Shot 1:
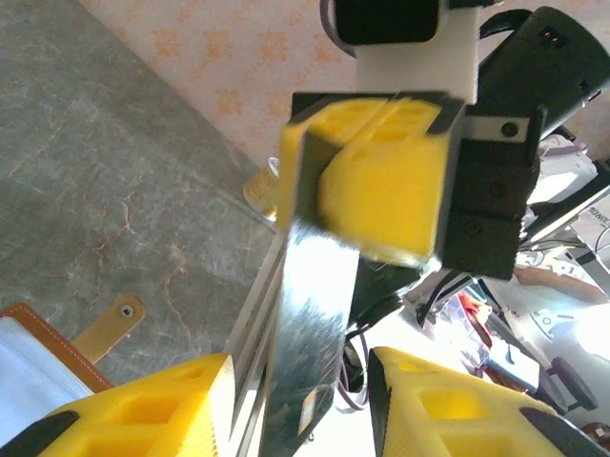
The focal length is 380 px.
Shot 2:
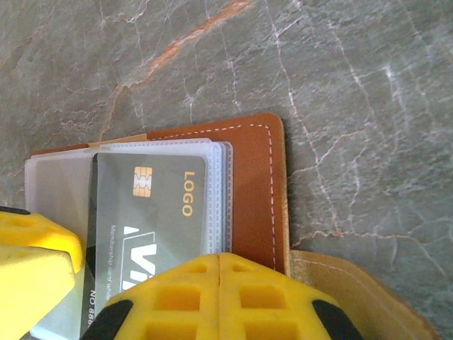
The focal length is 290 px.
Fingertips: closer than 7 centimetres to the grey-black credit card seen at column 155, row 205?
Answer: yes
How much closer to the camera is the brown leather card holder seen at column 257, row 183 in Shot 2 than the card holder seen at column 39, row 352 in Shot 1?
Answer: 14.0 centimetres
